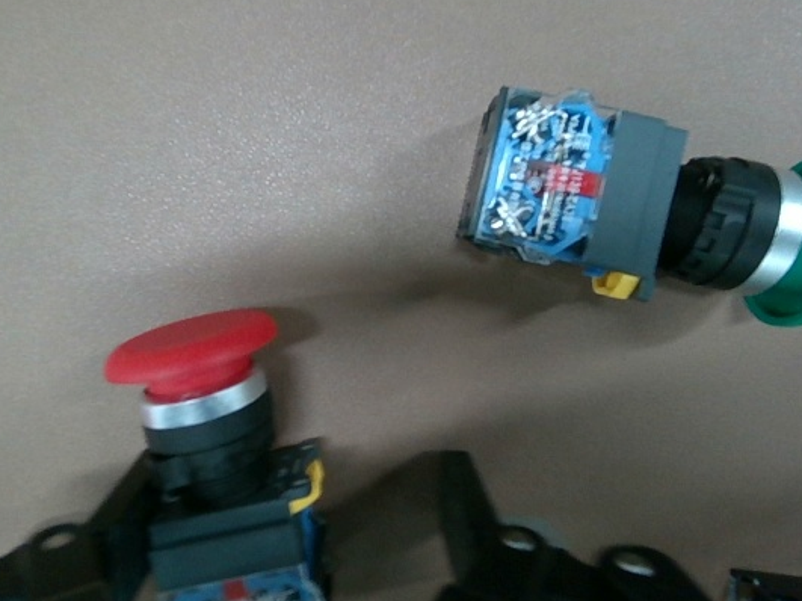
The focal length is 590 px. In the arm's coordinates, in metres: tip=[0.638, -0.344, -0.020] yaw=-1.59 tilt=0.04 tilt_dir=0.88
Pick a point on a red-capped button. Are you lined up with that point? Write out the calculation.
Red-capped button: at (195, 357)
Spot straight below the gripper: (306, 473)
Error right in the picture ≈ -0.020 m
Error up in the picture ≈ 0.042 m
Picture right, in the arm's axes = (cos(yaw), sin(yaw)) = (cos(-1.59), sin(-1.59)) = (-0.019, -1.000)
Picture up, in the arm's axes = (-sin(yaw), cos(yaw)) = (1.000, -0.019)
Move = error right * picture right + error up * picture up = -0.020 * (-0.019, -1.000) + 0.042 * (1.000, -0.019) = (0.042, 0.019) m
Target = tip + move = (0.638, -0.344) + (0.042, 0.019) = (0.680, -0.325) m
Distance to move = sqrt(0.042^2 + 0.019^2) = 0.046 m
Lined up (within 0.02 m)? 0.046 >= 0.02, so no
